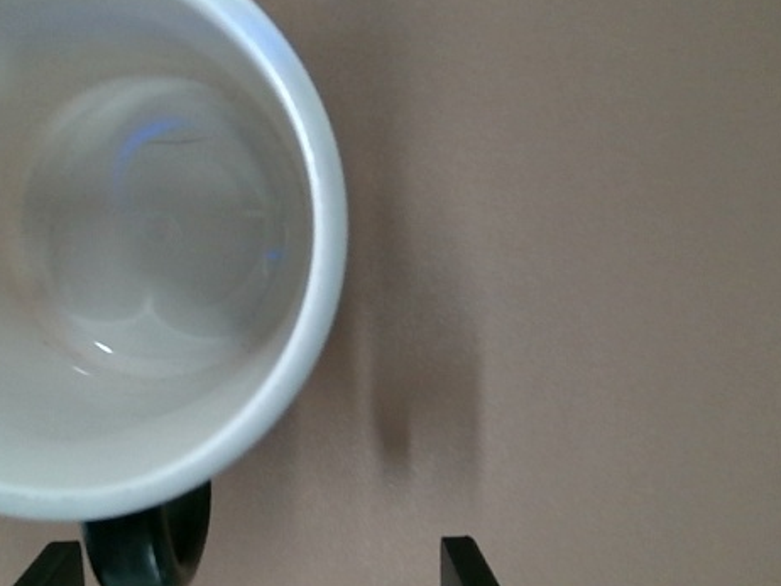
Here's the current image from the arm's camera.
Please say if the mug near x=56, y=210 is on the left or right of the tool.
left
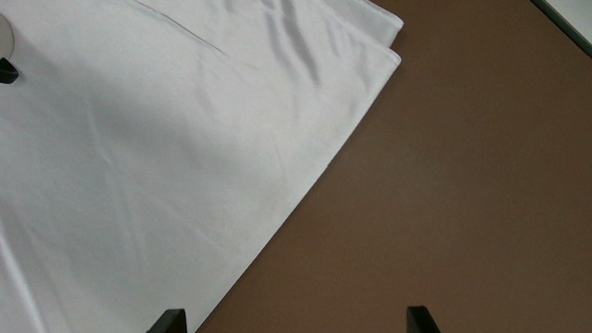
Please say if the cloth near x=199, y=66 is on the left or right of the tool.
left
